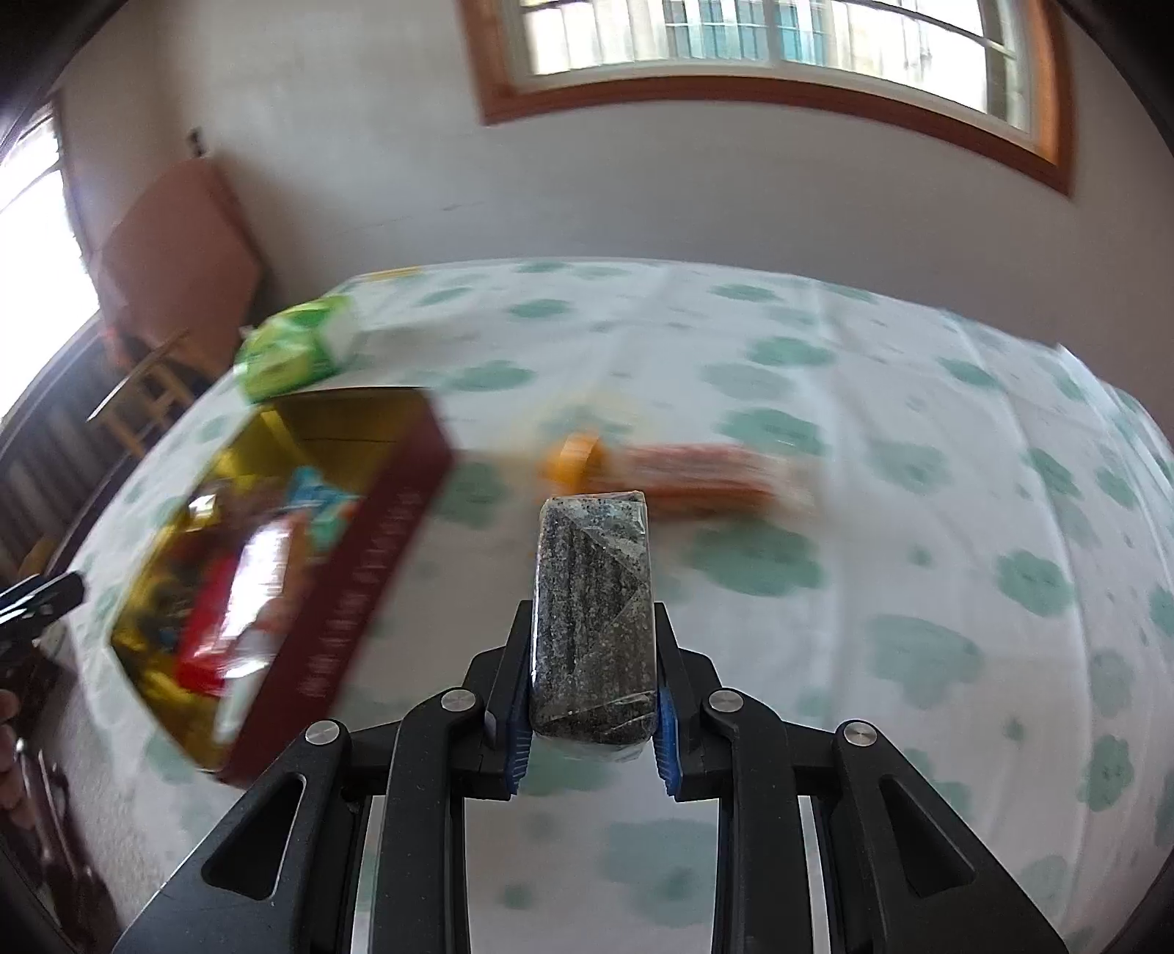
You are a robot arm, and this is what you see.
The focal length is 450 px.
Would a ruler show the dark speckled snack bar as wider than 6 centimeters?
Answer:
No
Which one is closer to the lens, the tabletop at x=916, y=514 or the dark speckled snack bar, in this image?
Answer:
The dark speckled snack bar
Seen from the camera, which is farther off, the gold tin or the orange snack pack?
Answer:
The orange snack pack
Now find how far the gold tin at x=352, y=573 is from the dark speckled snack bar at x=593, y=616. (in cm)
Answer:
Approx. 14.7 centimeters
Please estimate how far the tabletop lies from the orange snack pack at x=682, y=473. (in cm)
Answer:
Approx. 13.9 centimeters
